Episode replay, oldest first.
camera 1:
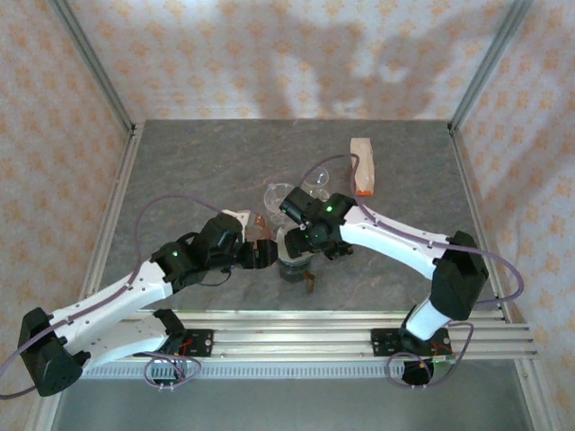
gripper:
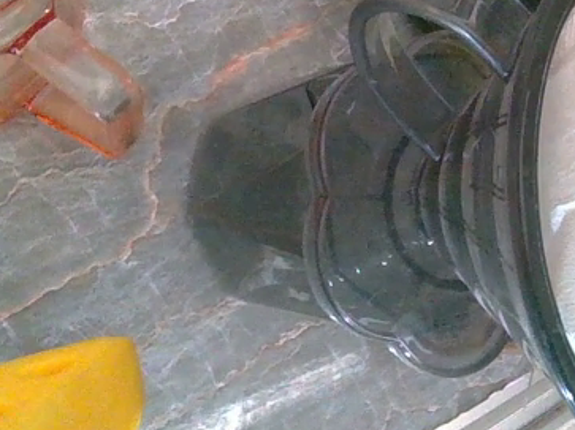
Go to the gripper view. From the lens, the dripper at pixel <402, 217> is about 160 millimeters away.
